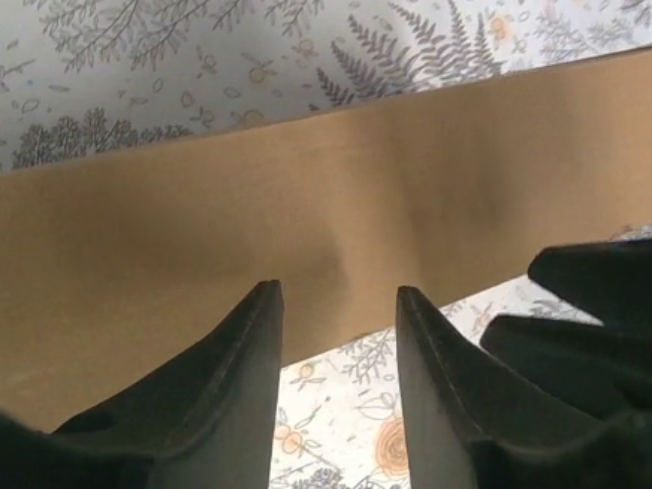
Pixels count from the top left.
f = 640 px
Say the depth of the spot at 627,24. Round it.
46 centimetres.
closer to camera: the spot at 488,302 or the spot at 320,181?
The spot at 320,181.
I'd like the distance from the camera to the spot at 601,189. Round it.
21 centimetres.
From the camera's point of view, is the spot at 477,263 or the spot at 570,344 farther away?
The spot at 477,263.
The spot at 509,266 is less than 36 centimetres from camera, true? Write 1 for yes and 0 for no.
1
